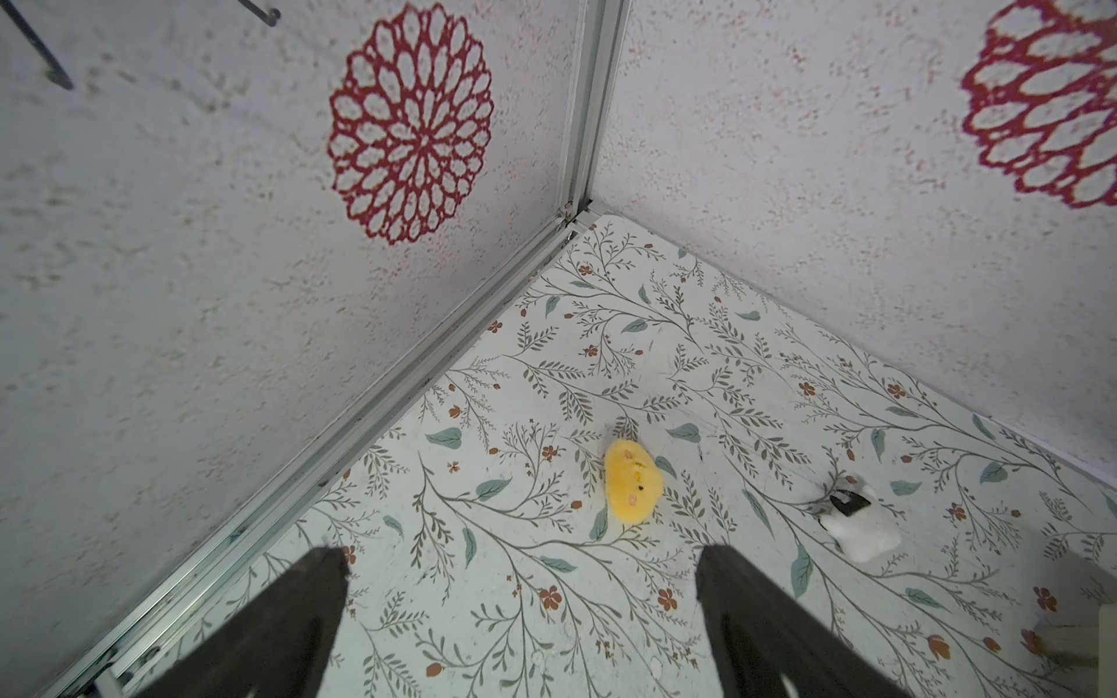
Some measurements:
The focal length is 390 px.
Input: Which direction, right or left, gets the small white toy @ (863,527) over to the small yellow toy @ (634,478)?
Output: left
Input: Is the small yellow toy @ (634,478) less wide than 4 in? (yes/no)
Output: yes
